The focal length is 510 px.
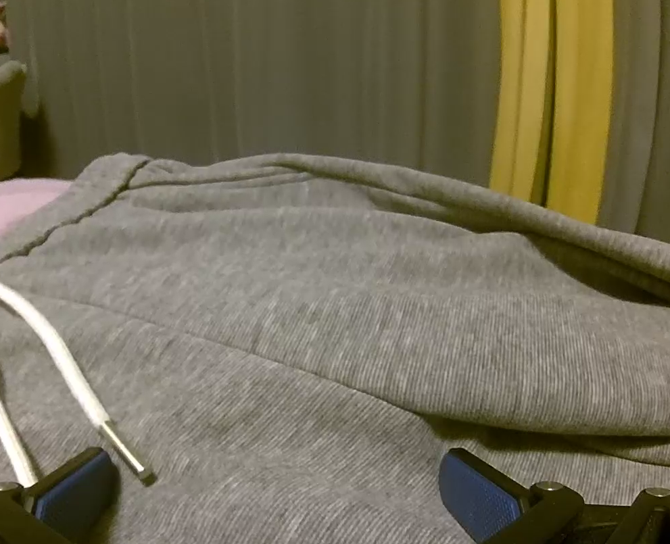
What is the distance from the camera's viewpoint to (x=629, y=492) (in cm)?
13.2

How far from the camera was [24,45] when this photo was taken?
1.300 meters

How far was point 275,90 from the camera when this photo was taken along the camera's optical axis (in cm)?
109.8

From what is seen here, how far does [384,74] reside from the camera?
3.297ft

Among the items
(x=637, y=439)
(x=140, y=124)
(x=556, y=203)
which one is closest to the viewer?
(x=637, y=439)

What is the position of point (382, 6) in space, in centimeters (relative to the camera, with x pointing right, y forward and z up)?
(10.8, 94.6, 55.2)

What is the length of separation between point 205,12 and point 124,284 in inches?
42.88

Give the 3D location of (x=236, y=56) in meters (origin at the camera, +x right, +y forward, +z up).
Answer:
(-0.215, 1.097, 0.509)

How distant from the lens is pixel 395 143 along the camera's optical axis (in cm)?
105.4

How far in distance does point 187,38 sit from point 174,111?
0.638ft

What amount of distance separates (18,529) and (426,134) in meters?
1.044

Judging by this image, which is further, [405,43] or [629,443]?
[405,43]

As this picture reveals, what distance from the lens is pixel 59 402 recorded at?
0.157 metres

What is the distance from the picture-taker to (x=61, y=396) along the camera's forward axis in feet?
0.524

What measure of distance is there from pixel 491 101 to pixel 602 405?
937mm

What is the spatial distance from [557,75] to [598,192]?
25.0 cm

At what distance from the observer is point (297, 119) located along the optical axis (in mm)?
1108

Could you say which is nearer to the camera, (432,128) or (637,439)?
(637,439)

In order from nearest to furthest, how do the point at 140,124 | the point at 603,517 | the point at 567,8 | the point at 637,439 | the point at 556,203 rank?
1. the point at 603,517
2. the point at 637,439
3. the point at 567,8
4. the point at 556,203
5. the point at 140,124

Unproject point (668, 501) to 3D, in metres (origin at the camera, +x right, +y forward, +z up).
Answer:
(0.070, 0.079, -0.043)

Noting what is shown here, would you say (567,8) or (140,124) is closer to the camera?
(567,8)

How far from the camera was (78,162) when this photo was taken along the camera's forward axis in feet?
4.551

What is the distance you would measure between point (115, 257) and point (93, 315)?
56 mm
